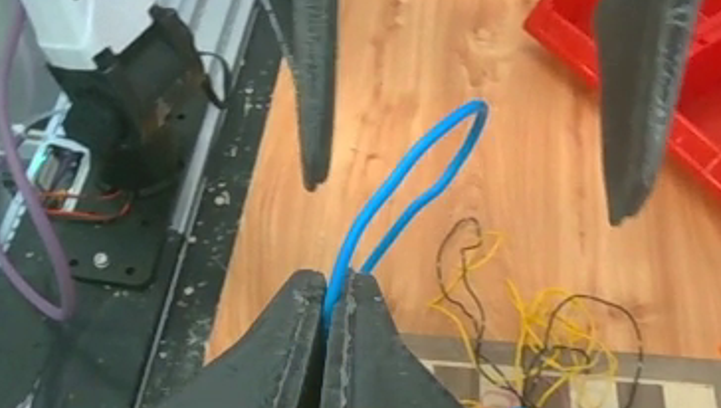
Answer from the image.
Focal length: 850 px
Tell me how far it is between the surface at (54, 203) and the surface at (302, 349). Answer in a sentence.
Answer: The distance is about 22.0 inches.
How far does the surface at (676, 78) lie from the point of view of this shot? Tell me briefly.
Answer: Approximately 6.2 inches.
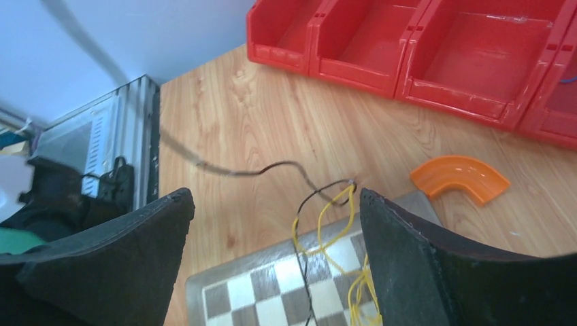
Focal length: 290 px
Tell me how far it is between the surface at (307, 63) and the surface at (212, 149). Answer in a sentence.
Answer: The distance is about 7.5 inches.
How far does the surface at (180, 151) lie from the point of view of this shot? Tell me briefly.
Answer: Approximately 18.7 inches.
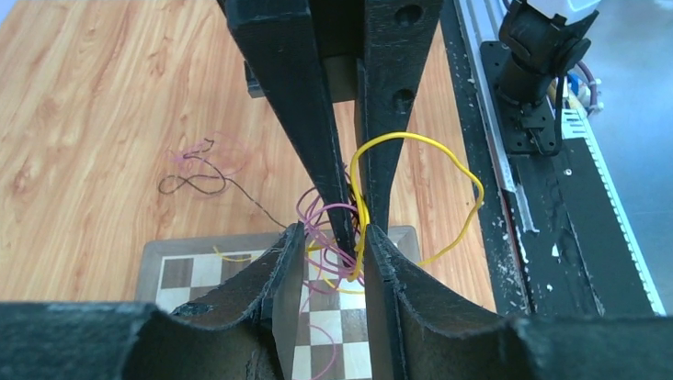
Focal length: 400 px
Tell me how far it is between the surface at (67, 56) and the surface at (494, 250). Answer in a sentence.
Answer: The distance is about 26.0 inches.
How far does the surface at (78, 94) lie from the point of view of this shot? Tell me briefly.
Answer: Approximately 21.9 inches.
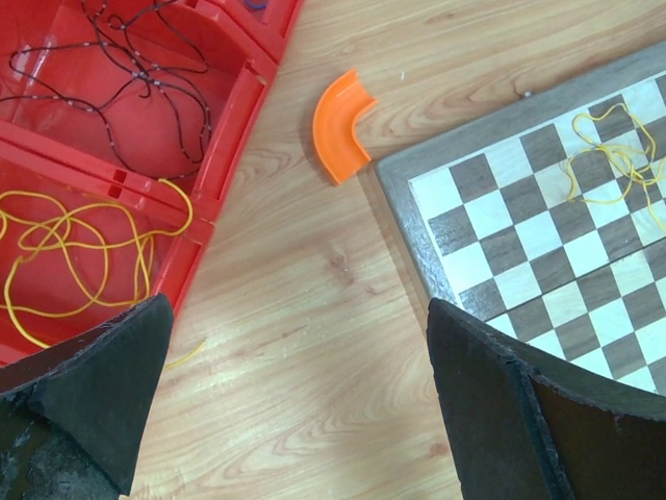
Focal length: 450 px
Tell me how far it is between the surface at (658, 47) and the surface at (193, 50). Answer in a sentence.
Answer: The distance is about 14.2 inches.
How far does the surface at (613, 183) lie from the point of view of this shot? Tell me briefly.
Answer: Approximately 14.4 inches.
